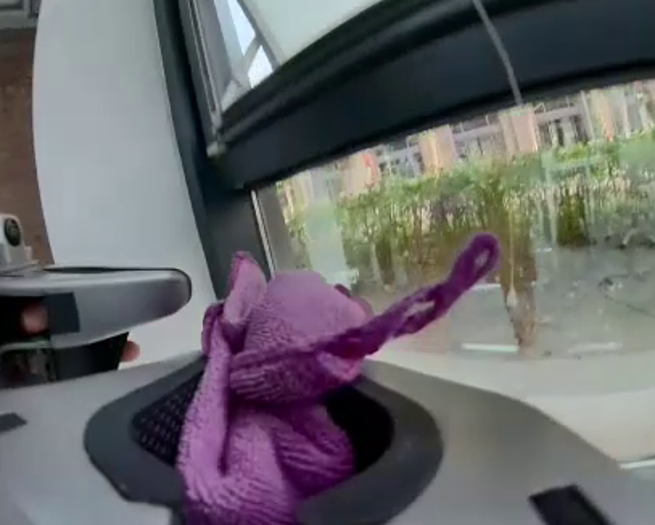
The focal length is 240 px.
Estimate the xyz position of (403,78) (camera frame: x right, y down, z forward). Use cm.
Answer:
(8.5, -17.8, 20.4)

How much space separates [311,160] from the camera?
31.1 centimetres

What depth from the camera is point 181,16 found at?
275mm

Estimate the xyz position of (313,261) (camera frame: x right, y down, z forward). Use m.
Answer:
(-0.028, -0.001, 0.481)

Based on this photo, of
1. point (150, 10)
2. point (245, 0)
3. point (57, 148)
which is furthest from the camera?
point (245, 0)

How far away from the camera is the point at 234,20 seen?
1.299 feet

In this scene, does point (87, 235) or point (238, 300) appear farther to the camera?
point (87, 235)

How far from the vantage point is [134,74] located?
0.262m

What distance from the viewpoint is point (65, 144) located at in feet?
0.633

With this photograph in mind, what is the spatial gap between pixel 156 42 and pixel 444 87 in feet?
1.735

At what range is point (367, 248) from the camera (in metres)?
0.417

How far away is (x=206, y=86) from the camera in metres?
0.317

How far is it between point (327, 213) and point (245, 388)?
36.8cm

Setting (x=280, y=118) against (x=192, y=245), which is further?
(x=192, y=245)

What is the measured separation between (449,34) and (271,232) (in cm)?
42.2

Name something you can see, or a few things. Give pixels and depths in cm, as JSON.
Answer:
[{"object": "cloth", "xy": [272, 408], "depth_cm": 7.6}]

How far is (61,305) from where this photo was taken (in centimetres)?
7.5

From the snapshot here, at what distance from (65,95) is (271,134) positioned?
0.338m
